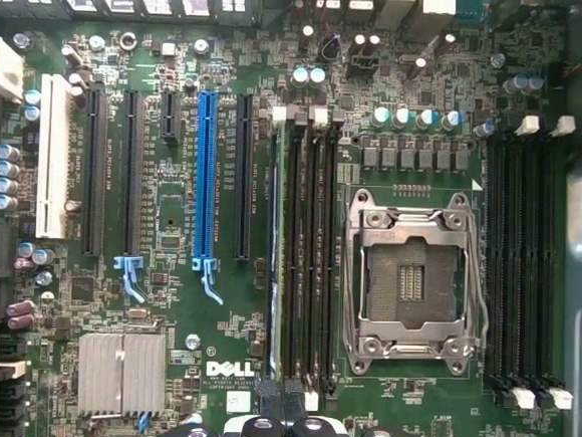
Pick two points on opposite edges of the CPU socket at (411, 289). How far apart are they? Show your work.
True span ≈ 8.5 cm
Endpoints: (411, 358), (413, 208)
Span in the image = sqrt((413 - 411)^2 + (358 - 208)^2) = 150 px
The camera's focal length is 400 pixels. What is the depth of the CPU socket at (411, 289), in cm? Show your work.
Depth = focal length * true span / span in the image = 400 * 8.5 / 150 = 22.7 cm
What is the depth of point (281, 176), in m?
0.19
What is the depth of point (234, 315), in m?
0.22
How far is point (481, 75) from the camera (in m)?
0.23
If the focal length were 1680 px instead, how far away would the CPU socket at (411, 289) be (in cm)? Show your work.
Depth = focal length * true span / span in the image = 1680 * 8.5 / 150 = 95.2 cm
